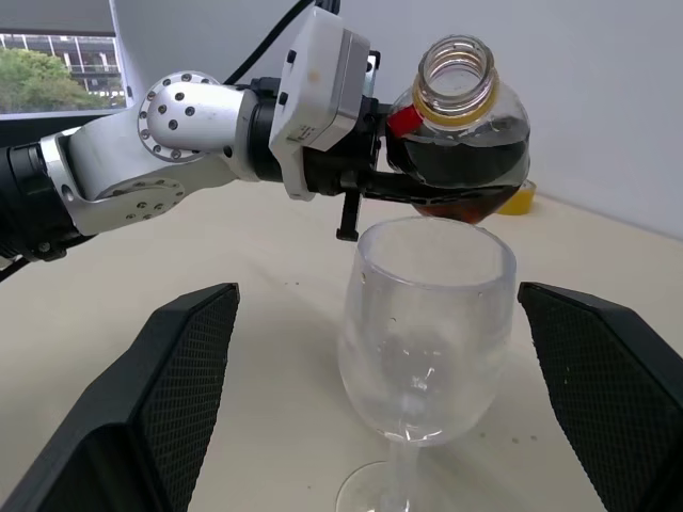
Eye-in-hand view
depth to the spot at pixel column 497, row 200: 22.1 cm
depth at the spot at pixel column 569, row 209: 66.5 cm
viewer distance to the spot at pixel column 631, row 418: 6.6 cm
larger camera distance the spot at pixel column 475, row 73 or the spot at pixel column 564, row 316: The spot at pixel column 475, row 73
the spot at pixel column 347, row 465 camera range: 26.4 cm
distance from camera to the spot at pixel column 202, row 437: 7.8 cm
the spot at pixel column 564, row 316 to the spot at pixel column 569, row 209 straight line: 67.0 cm
